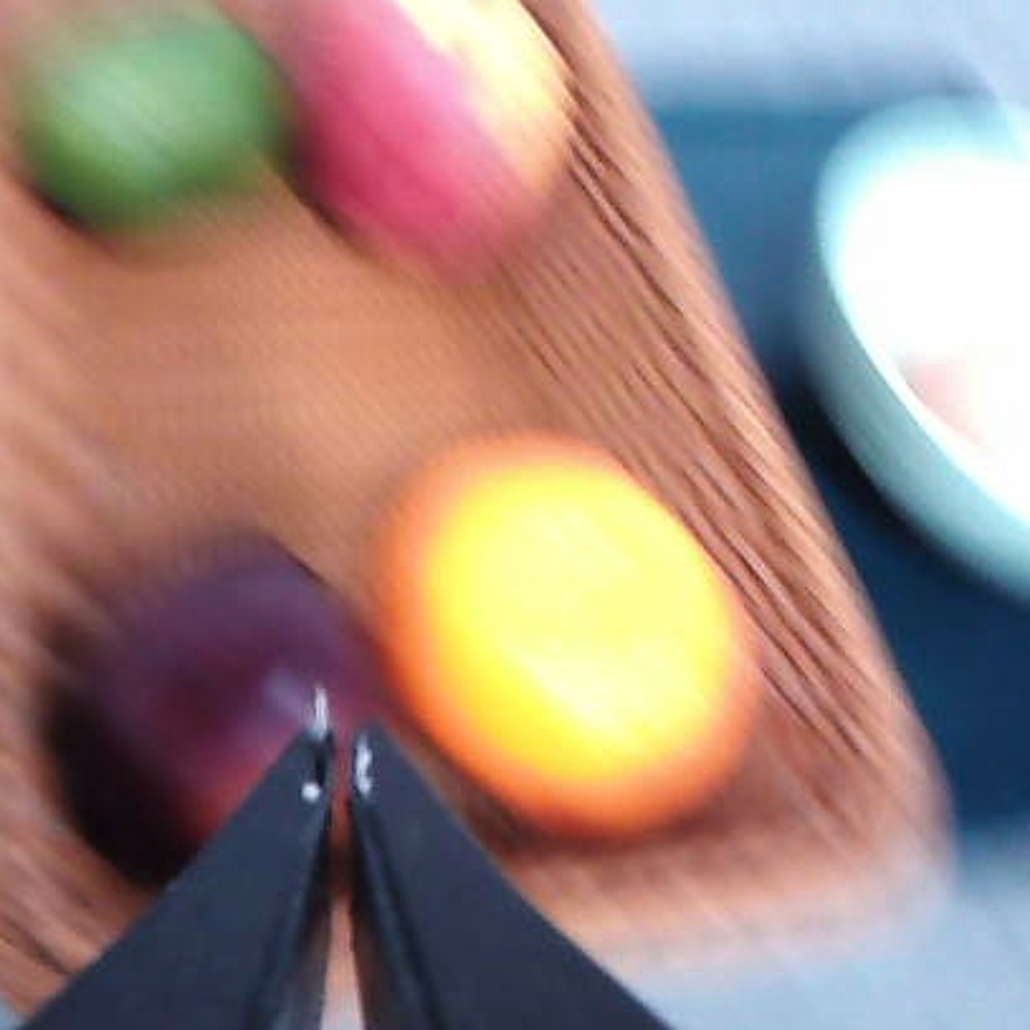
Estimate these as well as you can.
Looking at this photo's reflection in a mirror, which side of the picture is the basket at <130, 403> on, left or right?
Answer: right
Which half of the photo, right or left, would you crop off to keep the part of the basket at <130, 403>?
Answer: right
